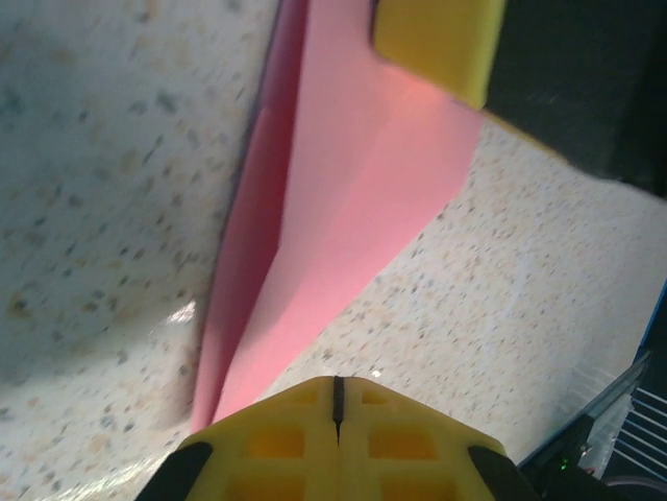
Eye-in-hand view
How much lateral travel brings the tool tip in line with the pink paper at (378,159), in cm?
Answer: 1.2 right
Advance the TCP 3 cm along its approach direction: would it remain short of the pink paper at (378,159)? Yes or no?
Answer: Yes.
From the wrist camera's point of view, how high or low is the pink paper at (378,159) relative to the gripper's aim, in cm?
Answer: 4.0 up
